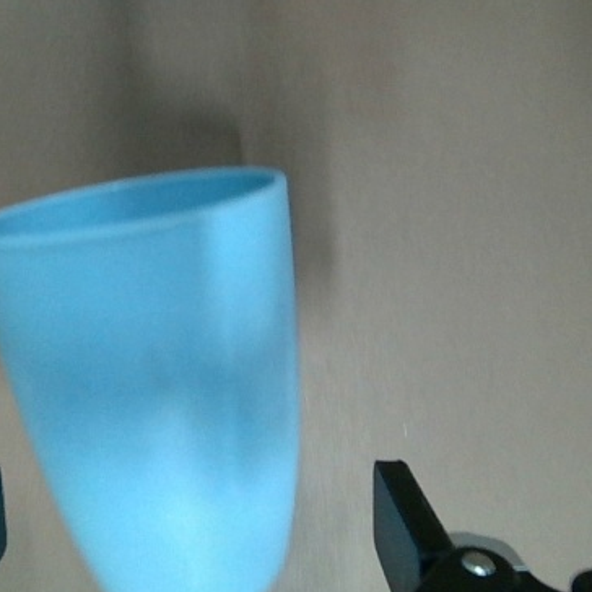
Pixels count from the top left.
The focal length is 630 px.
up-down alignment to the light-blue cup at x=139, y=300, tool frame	up by 5.1 cm
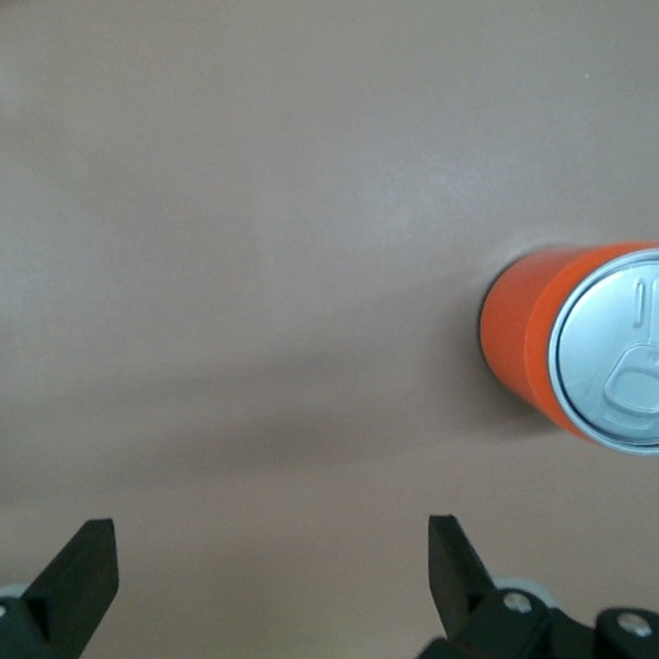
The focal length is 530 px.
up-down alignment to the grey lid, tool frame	up by 2.7 cm
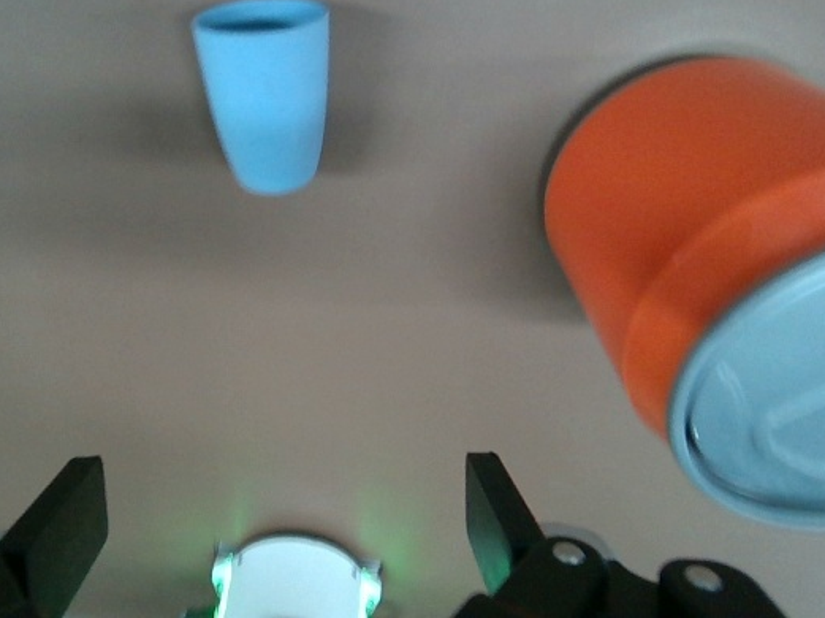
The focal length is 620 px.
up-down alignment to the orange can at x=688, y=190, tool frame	up by 6.8 cm
